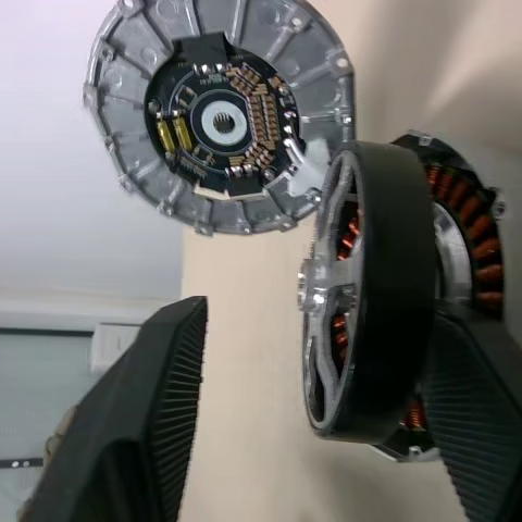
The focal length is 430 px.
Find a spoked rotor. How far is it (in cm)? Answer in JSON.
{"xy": [365, 294], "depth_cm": 7.8}
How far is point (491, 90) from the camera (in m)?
0.13
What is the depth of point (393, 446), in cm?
11.5
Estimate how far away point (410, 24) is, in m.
0.17
